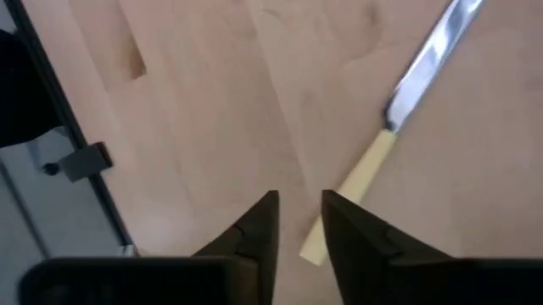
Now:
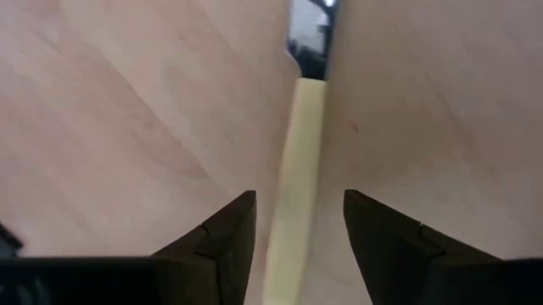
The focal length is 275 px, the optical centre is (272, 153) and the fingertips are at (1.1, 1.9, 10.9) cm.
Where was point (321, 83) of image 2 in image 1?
[395, 134]
